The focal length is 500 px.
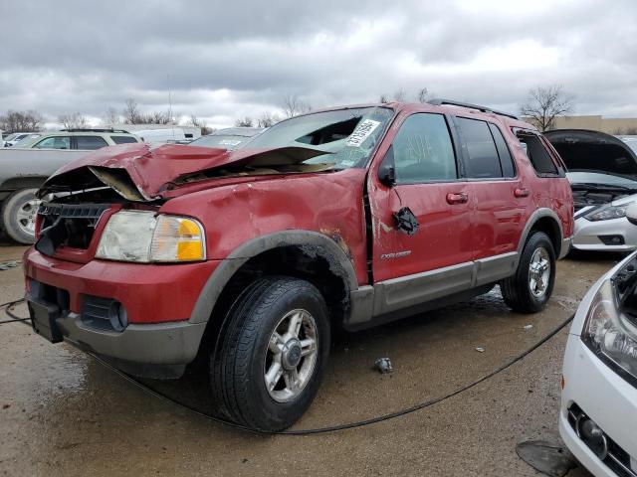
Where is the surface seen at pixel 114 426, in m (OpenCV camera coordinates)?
(-1.11, 1.03, 2.75)

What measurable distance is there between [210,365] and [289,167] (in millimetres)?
1177

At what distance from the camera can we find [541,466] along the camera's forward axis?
2406 mm

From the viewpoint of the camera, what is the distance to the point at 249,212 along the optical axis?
8.09ft

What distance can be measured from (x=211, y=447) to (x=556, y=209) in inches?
153

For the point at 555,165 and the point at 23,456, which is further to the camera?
the point at 555,165

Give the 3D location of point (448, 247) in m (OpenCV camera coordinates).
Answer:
(0.92, 0.07, 3.55)

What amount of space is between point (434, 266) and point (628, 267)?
1265 mm

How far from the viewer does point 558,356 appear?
373cm

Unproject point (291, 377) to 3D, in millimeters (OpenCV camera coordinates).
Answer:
(-150, 759, 2750)

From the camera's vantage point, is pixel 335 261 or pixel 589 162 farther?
pixel 589 162

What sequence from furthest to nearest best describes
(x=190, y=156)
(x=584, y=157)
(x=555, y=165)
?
(x=584, y=157), (x=555, y=165), (x=190, y=156)

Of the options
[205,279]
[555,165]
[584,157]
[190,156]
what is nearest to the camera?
[205,279]

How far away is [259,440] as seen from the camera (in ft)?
8.57

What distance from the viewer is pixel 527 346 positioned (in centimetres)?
397

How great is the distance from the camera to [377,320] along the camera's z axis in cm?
322

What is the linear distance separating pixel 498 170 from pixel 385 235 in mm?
1646

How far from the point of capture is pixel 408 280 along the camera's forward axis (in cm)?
324

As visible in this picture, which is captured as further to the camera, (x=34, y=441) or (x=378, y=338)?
(x=378, y=338)

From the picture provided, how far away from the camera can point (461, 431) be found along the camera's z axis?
2.70 meters

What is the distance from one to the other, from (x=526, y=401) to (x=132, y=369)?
89.0 inches

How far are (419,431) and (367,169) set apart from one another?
152 cm

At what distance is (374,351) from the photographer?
12.6ft
